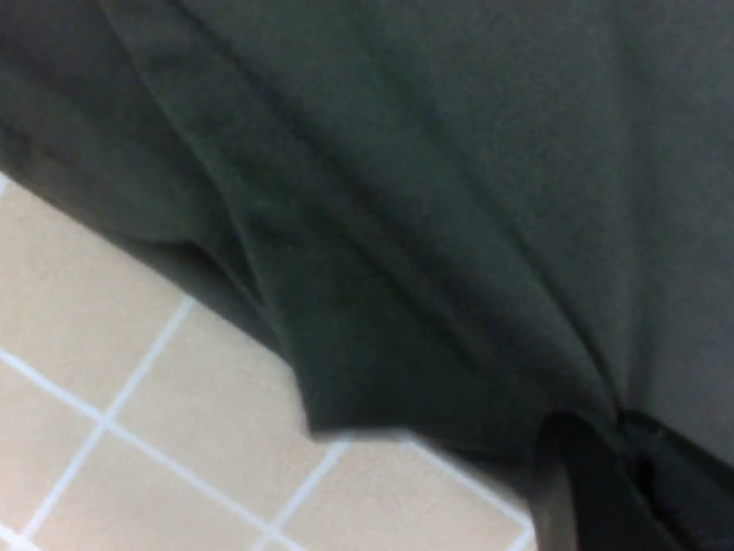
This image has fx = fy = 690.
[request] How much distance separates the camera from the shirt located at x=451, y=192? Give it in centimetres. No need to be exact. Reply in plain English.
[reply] The camera is separated from the shirt located at x=451, y=192 by 14cm.
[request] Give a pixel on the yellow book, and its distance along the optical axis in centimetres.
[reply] There isn't a yellow book in this view.
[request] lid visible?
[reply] no
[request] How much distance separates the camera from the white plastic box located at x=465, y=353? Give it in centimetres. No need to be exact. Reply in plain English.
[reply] I don't see the white plastic box anywhere in the frame.
